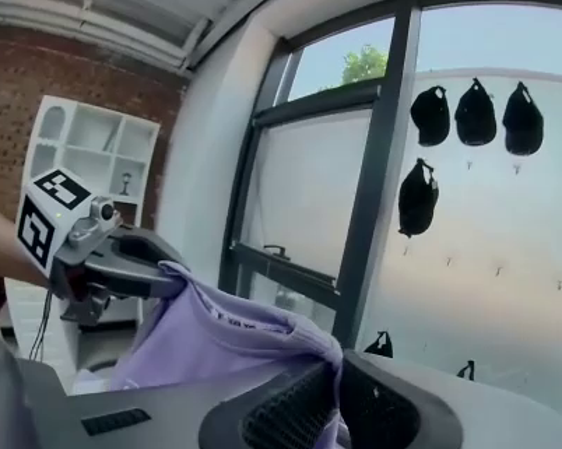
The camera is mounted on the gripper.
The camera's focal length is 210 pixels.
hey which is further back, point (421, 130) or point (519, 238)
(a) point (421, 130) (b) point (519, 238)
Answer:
(a) point (421, 130)
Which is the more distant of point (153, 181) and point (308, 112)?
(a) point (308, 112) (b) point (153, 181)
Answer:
(b) point (153, 181)
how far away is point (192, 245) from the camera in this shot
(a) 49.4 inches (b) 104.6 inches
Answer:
(a) 49.4 inches
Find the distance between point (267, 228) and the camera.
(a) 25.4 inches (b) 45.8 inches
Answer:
(b) 45.8 inches
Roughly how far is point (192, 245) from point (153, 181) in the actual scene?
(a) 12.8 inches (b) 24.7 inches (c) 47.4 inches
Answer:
(c) 47.4 inches
